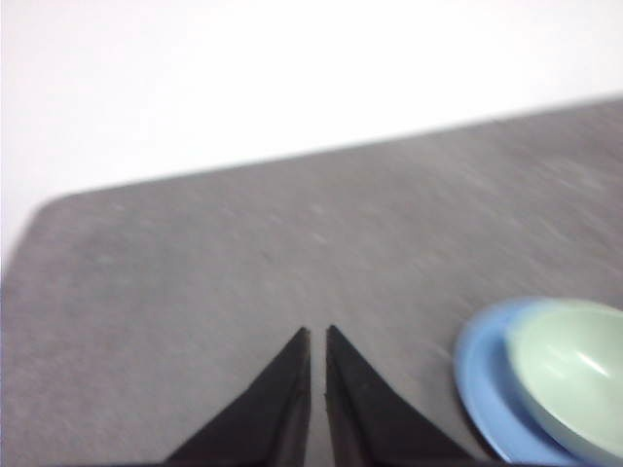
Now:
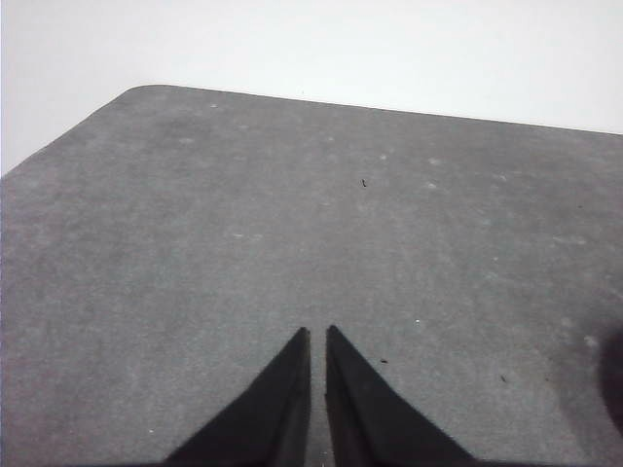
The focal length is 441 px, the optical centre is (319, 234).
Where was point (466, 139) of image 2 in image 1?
[341, 174]
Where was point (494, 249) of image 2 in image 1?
[371, 288]
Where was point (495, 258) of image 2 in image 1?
[372, 296]
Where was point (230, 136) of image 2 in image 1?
[142, 240]
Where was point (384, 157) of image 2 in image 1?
[276, 218]
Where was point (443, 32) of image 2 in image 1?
[296, 89]
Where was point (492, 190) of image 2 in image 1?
[365, 226]
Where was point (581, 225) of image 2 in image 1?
[433, 240]
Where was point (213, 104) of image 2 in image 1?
[116, 205]
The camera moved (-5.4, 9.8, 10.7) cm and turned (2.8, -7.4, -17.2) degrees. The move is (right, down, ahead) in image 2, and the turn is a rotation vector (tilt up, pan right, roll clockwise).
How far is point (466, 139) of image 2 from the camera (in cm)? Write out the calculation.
Same point in image 1: (341, 174)
Lens distortion: small
Corrected for the turn = (341, 174) rotated by (-2.8, 7.4, 17.2) degrees = (412, 213)
Parallax in y = 213 − 139 = 74 px
Pixels from centre = 213 − 234 = -21 px
Depth = (focal length × move down − pixels from centre × move ahead) / parallax = (441 × 9.8 − (-21) × 10.7) / 74 = (4321.8 − (-224.7)) / 74 = 4546.5 / 74 = 61.4 cm
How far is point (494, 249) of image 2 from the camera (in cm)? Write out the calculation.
Same point in image 1: (371, 288)
Lens distortion: small
Corrected for the turn = (371, 288) rotated by (-2.8, 7.4, 17.2) degrees = (407, 333)
Parallax in x = 407 − 494 = -87 px
Pixels from centre = 407 − 319 = 88 px
Depth = (focal length × move right − pixels from centre × move ahead) / parallax = (441 × (-5.4) − 88 × 10.7) / (-87) = (-2381.4 − 941.6) / (-87) = -3323 / (-87) = 38.2 cm
